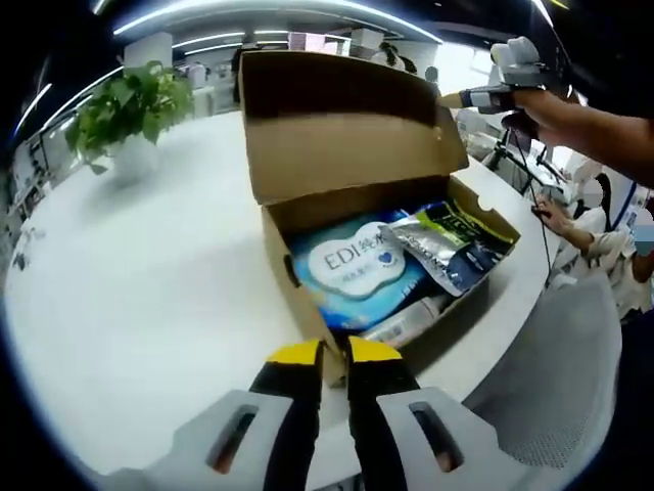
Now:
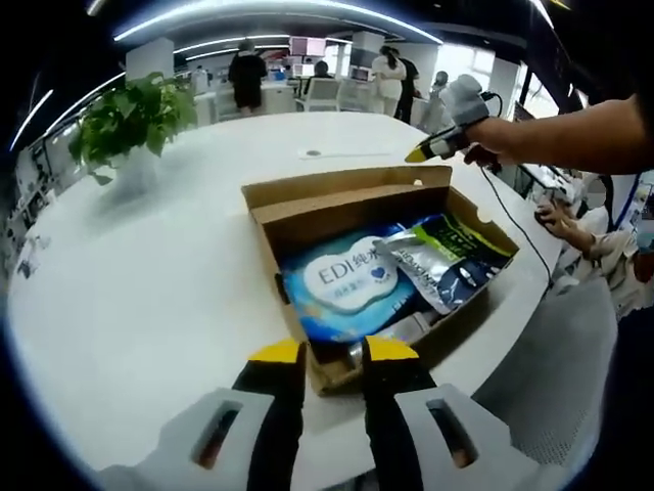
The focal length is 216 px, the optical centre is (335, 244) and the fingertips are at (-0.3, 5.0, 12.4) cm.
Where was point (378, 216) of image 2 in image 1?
[382, 202]
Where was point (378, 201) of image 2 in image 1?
[382, 186]
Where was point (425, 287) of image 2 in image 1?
[435, 270]
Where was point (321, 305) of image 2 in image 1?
[328, 291]
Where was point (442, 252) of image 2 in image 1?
[448, 237]
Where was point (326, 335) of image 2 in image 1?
[336, 322]
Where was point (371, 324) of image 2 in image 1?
[381, 310]
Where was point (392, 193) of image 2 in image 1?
[396, 179]
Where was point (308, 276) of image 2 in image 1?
[313, 262]
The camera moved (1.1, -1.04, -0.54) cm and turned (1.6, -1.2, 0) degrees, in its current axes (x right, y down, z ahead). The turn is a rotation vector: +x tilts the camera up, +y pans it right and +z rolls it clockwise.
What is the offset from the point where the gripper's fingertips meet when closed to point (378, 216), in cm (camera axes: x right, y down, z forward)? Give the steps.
Match in image 1: (382, 202)
Lens distortion: small
Without the rotation = (382, 202) rotated by (-1.6, 1.2, 0) degrees = (387, 208)
Parallax in x = 387 - 378 = 9 px, too small to triangulate
Depth by eye ≈ 27.2 cm
Right of the camera ≈ 5.6 cm
Down from the camera ≈ -3.6 cm
From the fingertips = (right, down, depth) - fingertips = (5.6, -3.6, 27.2) - (-0.3, 5.0, 12.4) = (5.9, -8.6, 14.8) cm
Between the fingers? no
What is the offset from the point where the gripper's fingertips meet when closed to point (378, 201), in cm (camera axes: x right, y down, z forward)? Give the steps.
Match in image 1: (382, 186)
Lens distortion: small
Without the rotation = (382, 186) rotated by (-1.6, 1.2, 0) degrees = (386, 192)
Parallax in y = 192 - 201 = -9 px, too small to triangulate
Depth by eye ≈ 25.3 cm
Right of the camera ≈ 5.2 cm
Down from the camera ≈ -5.2 cm
From the fingertips = (right, down, depth) - fingertips = (5.2, -5.2, 25.3) - (-0.3, 5.0, 12.4) = (5.5, -10.2, 12.9) cm
Between the fingers? no
